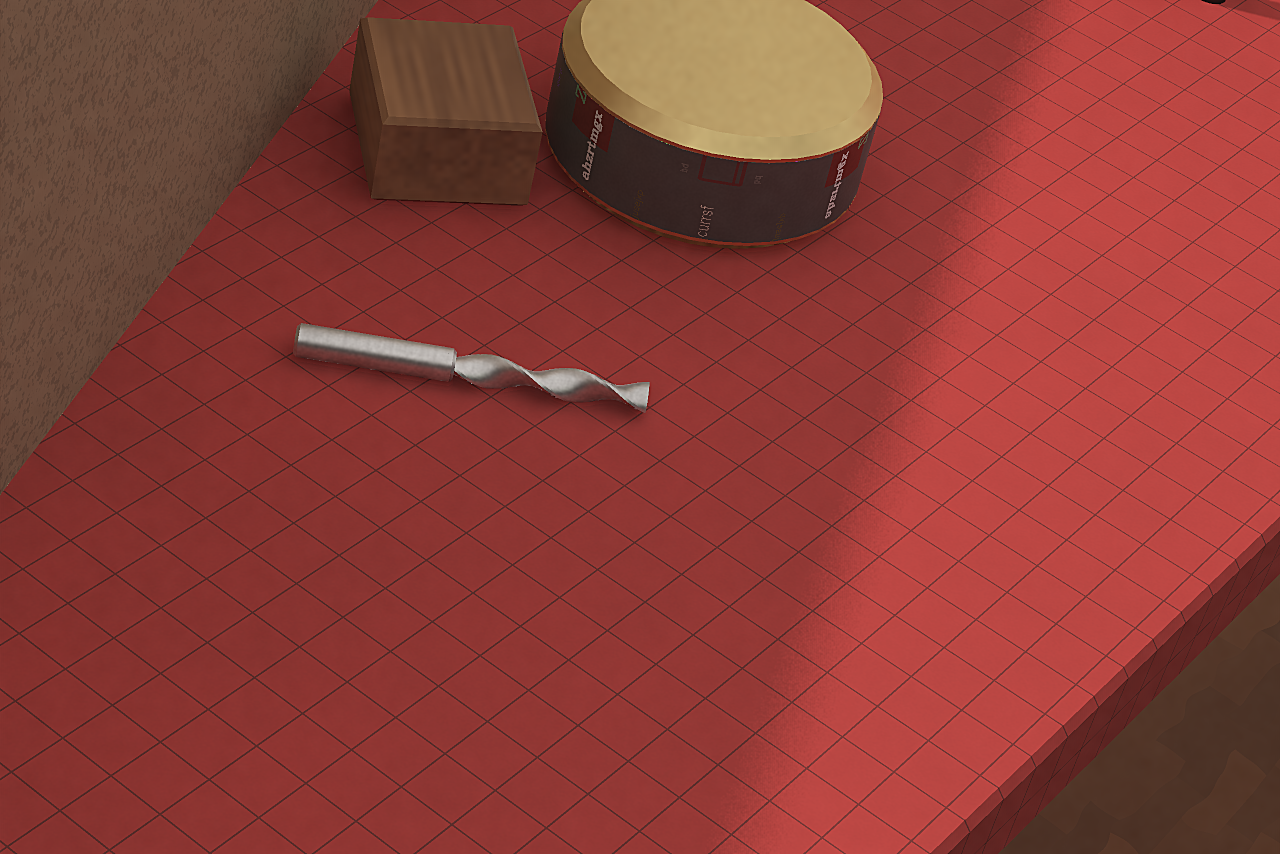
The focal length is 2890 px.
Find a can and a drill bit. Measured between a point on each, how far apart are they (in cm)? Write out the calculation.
Can: pixel (714, 116), depth ≈ 72.3 cm
Drill bit: pixel (461, 366), depth ≈ 67.5 cm
Gap in the image plane ≈ 8.8 cm
Depth gap = 72.3 - 67.5 = 4.8 cm
Distance = √(gap in the image plane² + depth gap²) = √(8.8² + 4.8²) = 10.0 cm
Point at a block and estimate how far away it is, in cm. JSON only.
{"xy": [444, 112], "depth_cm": 71.8}
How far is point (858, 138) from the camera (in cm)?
73.5
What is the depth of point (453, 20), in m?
0.799
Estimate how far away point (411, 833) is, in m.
0.570
